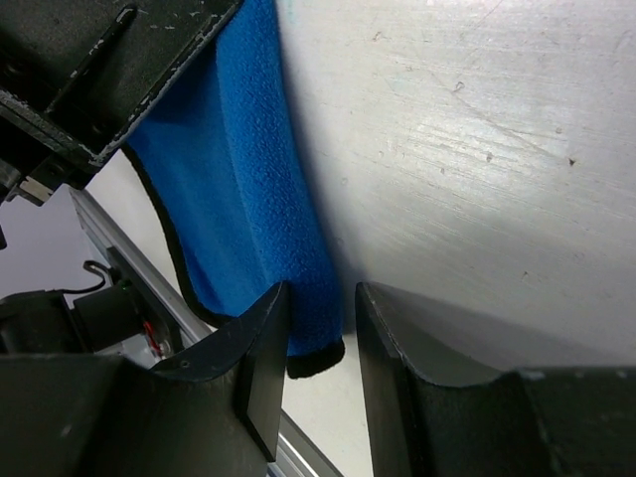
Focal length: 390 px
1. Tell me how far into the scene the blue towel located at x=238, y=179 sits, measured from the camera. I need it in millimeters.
It's roughly 152 mm from the lens.
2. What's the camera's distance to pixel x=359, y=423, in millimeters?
Around 188 mm.
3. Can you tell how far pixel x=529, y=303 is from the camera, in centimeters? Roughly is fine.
It's roughly 10 cm from the lens.
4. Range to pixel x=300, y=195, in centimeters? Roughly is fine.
15 cm, roughly.
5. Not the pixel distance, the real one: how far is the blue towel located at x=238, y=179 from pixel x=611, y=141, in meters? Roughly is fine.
0.12 m or so.
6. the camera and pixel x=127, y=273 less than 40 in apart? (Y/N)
Y
